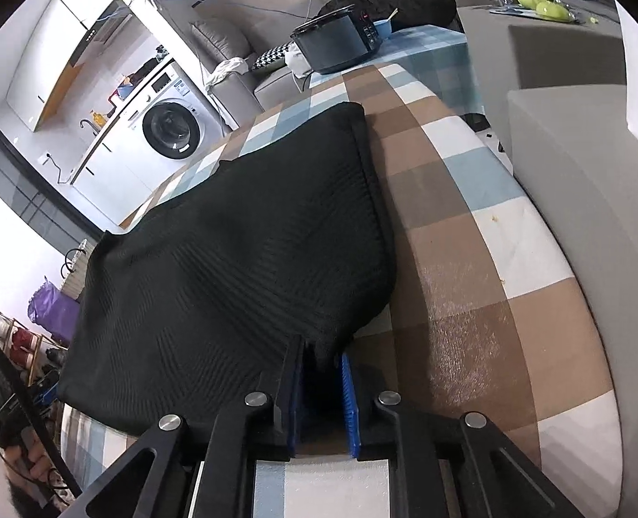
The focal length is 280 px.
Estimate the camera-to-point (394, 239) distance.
18.8 cm
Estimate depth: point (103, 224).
256.5 cm
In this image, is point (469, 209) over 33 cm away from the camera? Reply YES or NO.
NO
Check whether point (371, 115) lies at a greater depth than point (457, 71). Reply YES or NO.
NO
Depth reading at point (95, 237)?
245.6 cm
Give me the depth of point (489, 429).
5.7 cm
